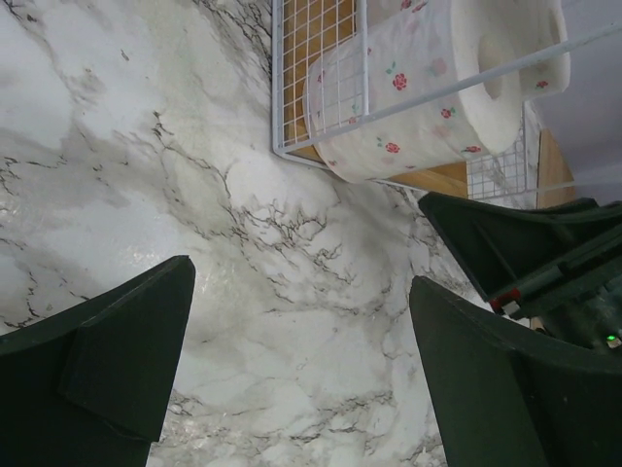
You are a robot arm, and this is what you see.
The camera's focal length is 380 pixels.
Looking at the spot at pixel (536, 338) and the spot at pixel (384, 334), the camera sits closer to the spot at pixel (536, 338).
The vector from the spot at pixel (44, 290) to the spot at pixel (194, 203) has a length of 3.5 inches.
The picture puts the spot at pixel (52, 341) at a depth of 3.0 inches.
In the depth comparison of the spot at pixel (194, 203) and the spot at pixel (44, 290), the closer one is the spot at pixel (44, 290).
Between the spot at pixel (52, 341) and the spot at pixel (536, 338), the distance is 4.0 inches.
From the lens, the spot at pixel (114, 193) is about 7.8 inches away.
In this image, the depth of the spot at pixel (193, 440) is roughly 8.6 inches.
